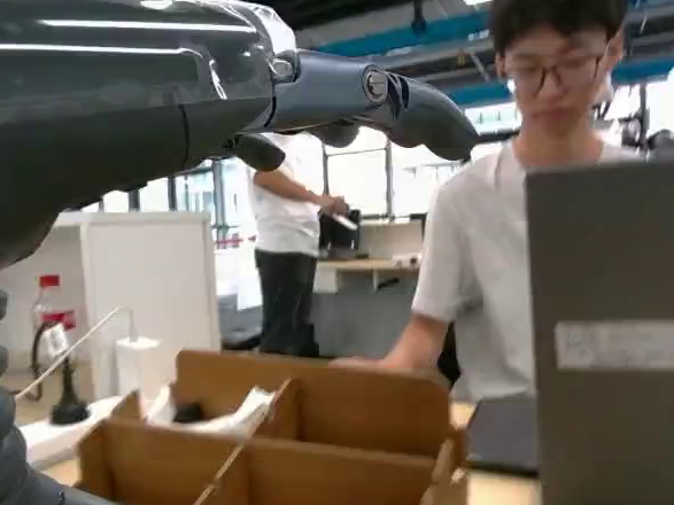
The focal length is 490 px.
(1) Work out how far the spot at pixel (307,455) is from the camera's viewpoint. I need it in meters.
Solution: About 0.223 m.
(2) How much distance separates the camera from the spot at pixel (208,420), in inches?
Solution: About 11.2 in.
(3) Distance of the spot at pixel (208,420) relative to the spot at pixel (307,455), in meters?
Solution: About 0.087 m.
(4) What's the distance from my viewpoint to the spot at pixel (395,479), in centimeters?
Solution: About 21.0 cm.
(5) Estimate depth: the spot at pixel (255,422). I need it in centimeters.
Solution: About 24.5 cm.
